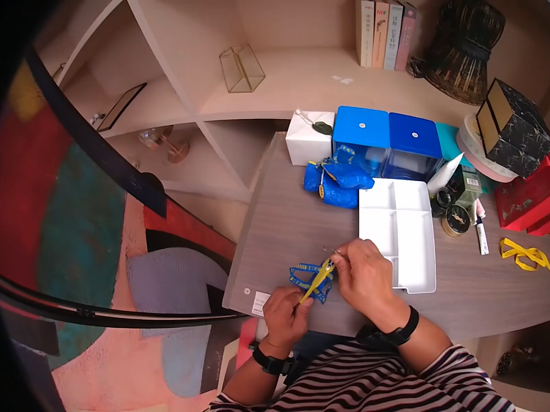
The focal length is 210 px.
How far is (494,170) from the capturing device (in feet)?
0.819

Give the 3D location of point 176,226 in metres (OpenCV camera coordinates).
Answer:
(-0.330, 0.066, 0.650)

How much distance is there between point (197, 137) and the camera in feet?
4.703

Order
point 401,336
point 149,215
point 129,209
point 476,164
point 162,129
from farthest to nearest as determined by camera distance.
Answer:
point 162,129
point 149,215
point 129,209
point 476,164
point 401,336

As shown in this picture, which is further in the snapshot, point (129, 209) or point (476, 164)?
point (129, 209)

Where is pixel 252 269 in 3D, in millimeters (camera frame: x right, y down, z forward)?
(-51, 137, 446)

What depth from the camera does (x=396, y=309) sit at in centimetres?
25.1

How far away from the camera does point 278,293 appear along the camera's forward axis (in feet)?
1.121

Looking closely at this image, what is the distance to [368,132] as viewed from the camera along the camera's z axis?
1.290 ft

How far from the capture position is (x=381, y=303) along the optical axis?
0.255m

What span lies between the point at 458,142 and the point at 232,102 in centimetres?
67.4

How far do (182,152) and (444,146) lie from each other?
1.504m

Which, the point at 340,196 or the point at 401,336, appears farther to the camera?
the point at 340,196

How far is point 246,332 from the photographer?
0.778 metres

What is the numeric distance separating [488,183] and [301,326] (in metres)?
0.587

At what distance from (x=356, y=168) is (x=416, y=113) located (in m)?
0.300

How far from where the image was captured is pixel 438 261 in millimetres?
347

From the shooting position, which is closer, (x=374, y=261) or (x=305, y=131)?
(x=374, y=261)

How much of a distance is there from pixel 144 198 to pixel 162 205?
8.1cm

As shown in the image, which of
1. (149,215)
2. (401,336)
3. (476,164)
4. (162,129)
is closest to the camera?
(401,336)

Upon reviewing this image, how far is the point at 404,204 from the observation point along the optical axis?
1.321ft

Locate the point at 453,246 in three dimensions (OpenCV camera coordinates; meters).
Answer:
(0.404, 0.091, 0.349)

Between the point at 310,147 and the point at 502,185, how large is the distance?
561 mm
